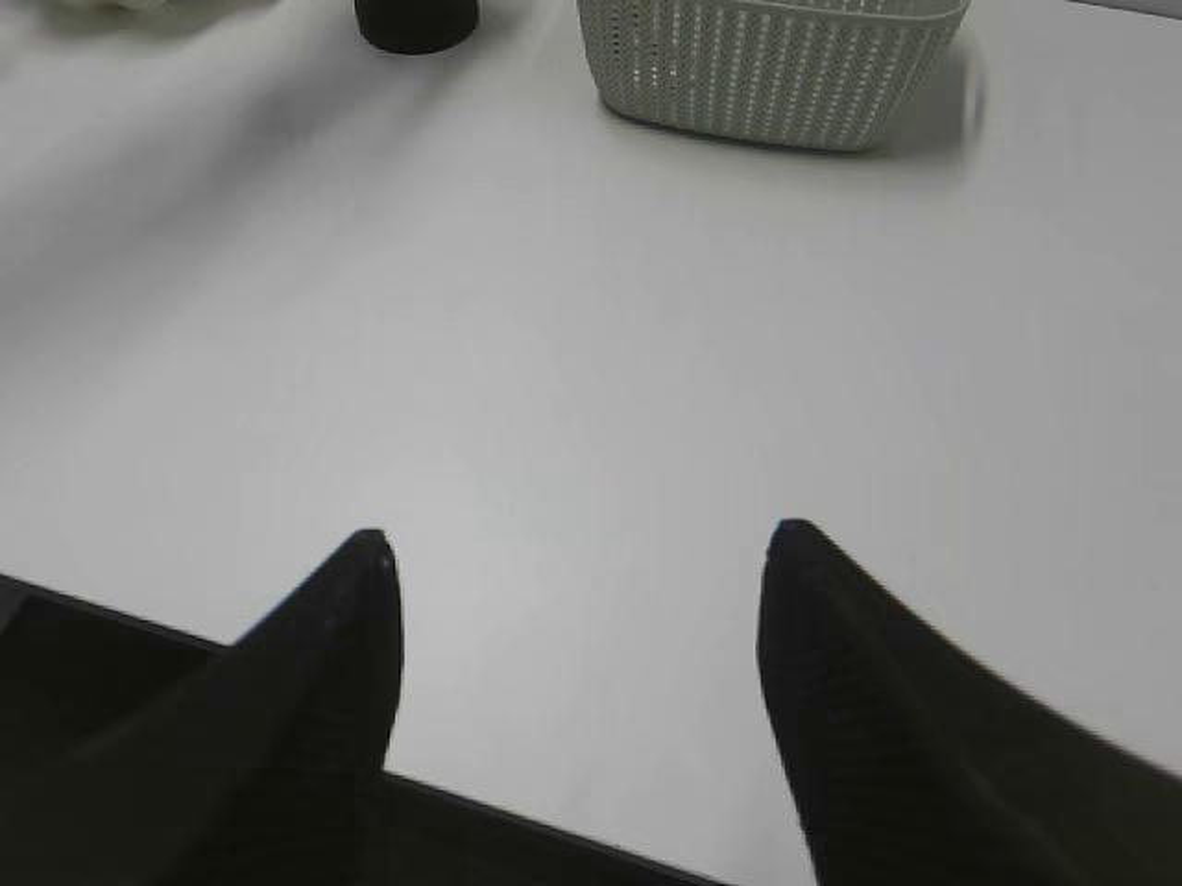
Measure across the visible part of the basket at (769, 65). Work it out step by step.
True span ≈ 17.9 cm
Edge pixels: (591, 75), (929, 75)
Apparent span = 929 − 591 = 338 px
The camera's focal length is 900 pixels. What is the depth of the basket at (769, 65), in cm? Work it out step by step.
Depth = focal length × true span / apparent span = 900 × 17.9 / 338 = 47.7 cm
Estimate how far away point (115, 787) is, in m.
0.065
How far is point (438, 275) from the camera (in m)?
0.456
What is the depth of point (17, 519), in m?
0.377
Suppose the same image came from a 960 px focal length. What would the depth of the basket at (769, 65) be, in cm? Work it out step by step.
Depth = focal length × true span / apparent span = 960 × 17.9 / 338 = 50.8 cm
